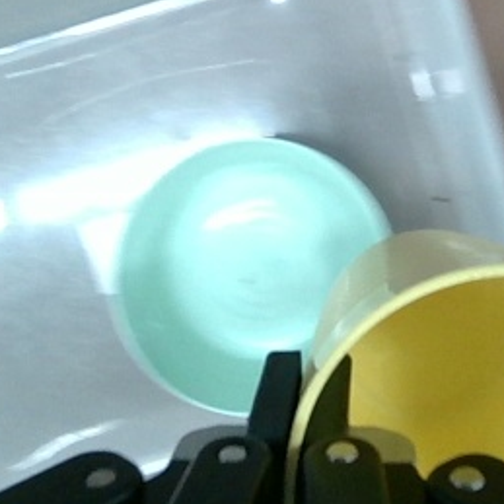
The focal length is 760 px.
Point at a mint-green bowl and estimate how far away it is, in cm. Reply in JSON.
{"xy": [240, 240], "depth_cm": 36.6}
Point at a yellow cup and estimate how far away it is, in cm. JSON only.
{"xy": [483, 347], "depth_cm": 20.8}
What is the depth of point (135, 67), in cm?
36.4
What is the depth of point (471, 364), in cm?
20.8
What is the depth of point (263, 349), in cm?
36.7
